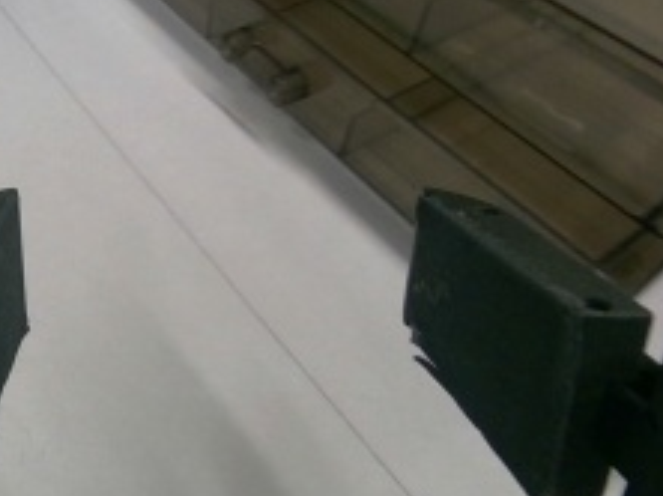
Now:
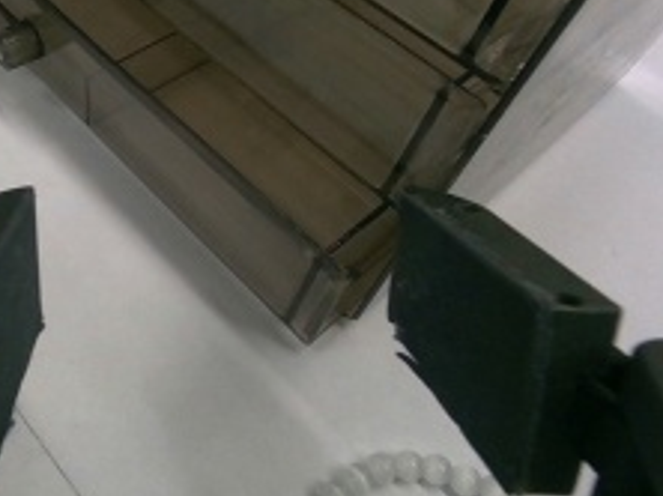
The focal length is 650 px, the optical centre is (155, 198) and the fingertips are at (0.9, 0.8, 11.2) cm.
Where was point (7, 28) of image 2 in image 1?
[280, 72]
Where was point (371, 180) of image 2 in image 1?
[628, 207]
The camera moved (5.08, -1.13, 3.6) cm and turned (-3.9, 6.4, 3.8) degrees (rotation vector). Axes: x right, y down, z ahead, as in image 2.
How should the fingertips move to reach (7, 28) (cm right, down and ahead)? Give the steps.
Match in image 1: (280, 72)
Lens distortion: small
Corrected for the turn = (280, 72) rotated by (3.9, -6.4, -3.8) degrees = (197, 22)
Disparity in x = 197 - 7 = 190 px
Pixels from centre = 197 - 155 = 42 px
Depth = (focal length * move right - pixels from centre * move ahead) / disparity = (650 * 5.08 - 42 * 3.6) / 190 = (3302 - 151.2) / 190 = 3150.8 / 190 = 16.6 cm
Right of the camera = (x - centre x) * depth / focal length = (7 - 155) * 16.6 / 650 = -3.8 cm
Down from the camera = (y - centre y) * depth / focal length = (28 - 198) * 16.6 / 650 = -4.3 cm
From the fingertips = (right, down, depth) - fingertips = (-3.8, -4.3, 16.6) - (0.9, 0.8, 11.2) = (-4.7, -5.1, 5.4) cm
Between the fingers? no
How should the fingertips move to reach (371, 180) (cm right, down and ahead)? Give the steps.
Match in image 1: (628, 207)
Lens distortion: small
Corrected for the turn = (628, 207) rotated by (3.9, -6.4, -3.8) degrees = (524, 137)
Disparity in x = 524 - 371 = 153 px
Pixels from centre = 524 - 155 = 369 px
Depth = (focal length * move right - pixels from centre * move ahead) / disparity = (650 * 5.08 - 369 * 3.6) / 153 = (3302 - 1328.4) / 153 = 1973.6 / 153 = 12.9 cm
Right of the camera = (x - centre x) * depth / focal length = (371 - 155) * 12.9 / 650 = 4.3 cm
Down from the camera = (y - centre y) * depth / focal length = (180 - 198) * 12.9 / 650 = -0.4 cm
From the fingertips = (right, down, depth) - fingertips = (4.3, -0.4, 12.9) - (0.9, 0.8, 11.2) = (3.4, -1.2, 1.7) cm
Between the fingers? no
